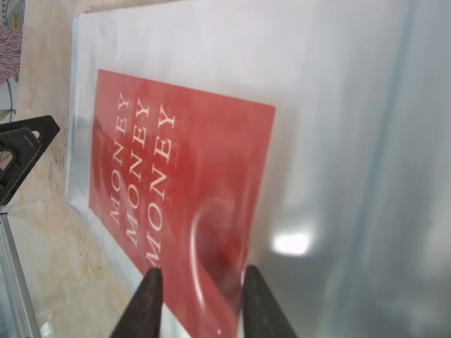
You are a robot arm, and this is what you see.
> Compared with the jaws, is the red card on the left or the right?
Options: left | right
left
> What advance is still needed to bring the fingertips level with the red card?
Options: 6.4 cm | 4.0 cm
4.0 cm
